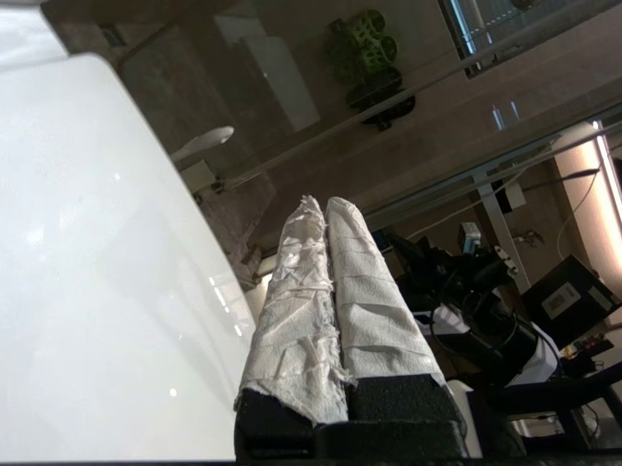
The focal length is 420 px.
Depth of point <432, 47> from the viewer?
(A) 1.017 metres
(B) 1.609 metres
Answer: (B)
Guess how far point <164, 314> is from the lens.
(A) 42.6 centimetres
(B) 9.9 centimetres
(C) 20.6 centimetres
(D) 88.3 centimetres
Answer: (A)
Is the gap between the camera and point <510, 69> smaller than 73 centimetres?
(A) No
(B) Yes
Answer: (A)
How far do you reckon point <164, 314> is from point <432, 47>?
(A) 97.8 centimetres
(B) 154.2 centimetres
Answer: (B)
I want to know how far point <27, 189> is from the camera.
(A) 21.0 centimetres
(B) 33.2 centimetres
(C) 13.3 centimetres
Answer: (B)
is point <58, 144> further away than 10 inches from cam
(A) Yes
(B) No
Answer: (A)
